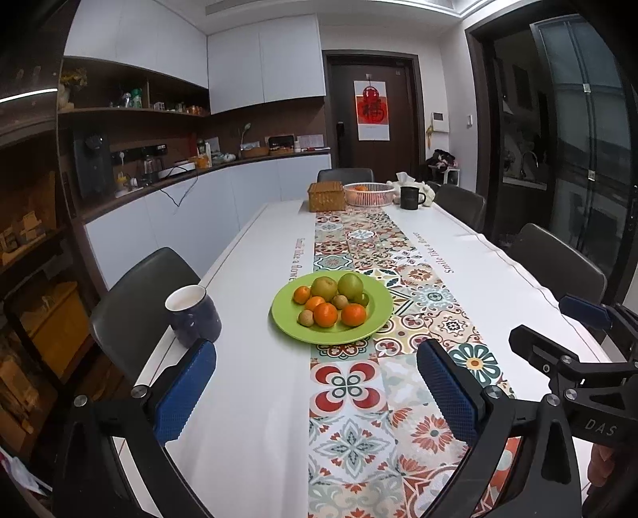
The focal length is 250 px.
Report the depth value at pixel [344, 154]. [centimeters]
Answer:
around 230.5 centimeters
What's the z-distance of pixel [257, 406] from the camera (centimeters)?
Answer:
around 28.0 centimeters
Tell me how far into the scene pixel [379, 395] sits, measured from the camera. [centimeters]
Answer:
around 28.2 centimeters
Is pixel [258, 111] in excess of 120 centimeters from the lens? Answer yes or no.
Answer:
yes
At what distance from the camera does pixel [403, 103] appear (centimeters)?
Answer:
around 200.1 centimeters
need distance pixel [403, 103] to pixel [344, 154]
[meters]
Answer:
around 0.875 meters
